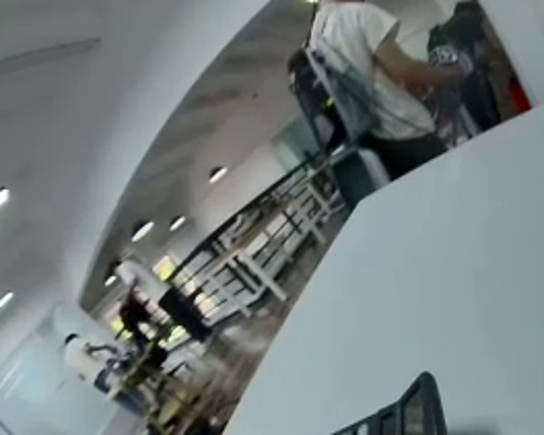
Q1. Find the depth of the spot at column 392, row 271. Round it.
A1. 37 cm

Q2. What's the depth of the spot at column 97, row 289 in this frame? Round it.
A2. 441 cm

Q3. Tell me how far it is between the spot at column 520, row 349 and the spot at column 293, row 233. Round it.
A3. 405 cm

Q4. In this image, which is closer: the spot at column 293, row 233 or the spot at column 520, row 349?
A4. the spot at column 520, row 349

Q5. Next: depth of the spot at column 108, row 190 minus depth of the spot at column 454, row 335. Round it.
A5. 325 cm

